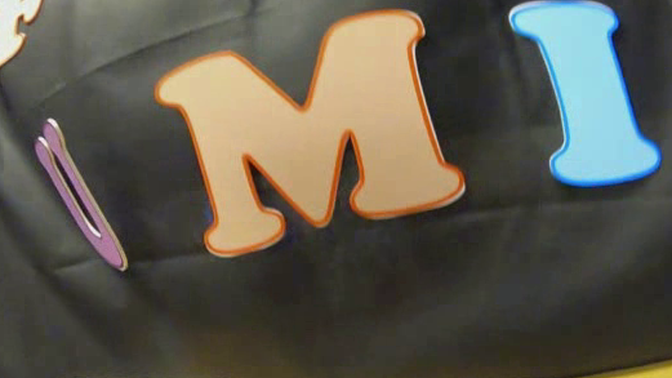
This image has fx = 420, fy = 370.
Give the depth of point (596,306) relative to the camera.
44.4 centimeters
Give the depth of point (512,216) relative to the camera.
46.4 centimeters
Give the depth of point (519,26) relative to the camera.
44.8 centimeters
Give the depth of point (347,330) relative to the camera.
52.7 centimeters
